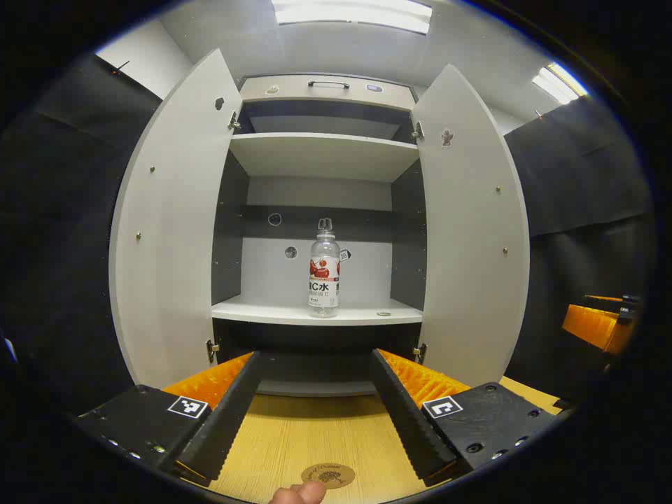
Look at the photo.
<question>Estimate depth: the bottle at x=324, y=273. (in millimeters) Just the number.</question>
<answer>419</answer>
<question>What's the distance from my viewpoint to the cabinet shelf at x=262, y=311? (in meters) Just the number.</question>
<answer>0.435</answer>
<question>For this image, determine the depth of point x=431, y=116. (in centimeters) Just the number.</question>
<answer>36.4</answer>
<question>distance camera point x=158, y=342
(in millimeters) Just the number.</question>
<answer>194</answer>
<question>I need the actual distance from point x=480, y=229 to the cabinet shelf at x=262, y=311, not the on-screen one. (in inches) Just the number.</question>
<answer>16.9</answer>
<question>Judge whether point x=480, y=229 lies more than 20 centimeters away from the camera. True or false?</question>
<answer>true</answer>
